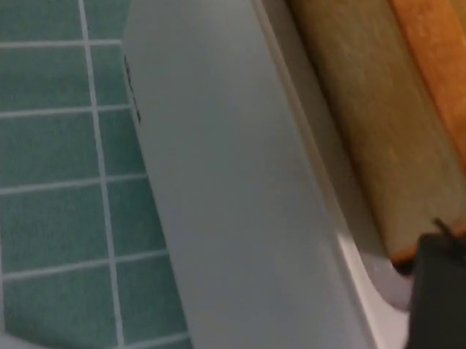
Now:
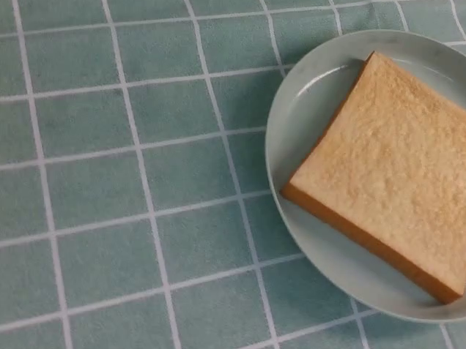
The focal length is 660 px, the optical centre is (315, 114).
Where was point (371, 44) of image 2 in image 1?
out of view
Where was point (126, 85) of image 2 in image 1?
out of view
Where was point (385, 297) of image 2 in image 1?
out of view
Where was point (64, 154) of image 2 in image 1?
out of view
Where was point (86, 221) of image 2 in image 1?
out of view
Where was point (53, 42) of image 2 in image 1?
out of view
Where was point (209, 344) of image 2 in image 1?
out of view
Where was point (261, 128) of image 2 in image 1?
out of view
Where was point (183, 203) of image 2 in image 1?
out of view
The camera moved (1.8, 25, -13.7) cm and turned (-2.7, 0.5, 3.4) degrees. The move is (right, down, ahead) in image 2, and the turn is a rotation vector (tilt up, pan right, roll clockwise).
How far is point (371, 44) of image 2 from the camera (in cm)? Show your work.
Match in image 1: out of view, so can't triangulate
Estimated depth ≈ 42.9 cm
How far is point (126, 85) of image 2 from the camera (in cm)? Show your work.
Match in image 1: out of view, so can't triangulate
Estimated depth ≈ 36.7 cm
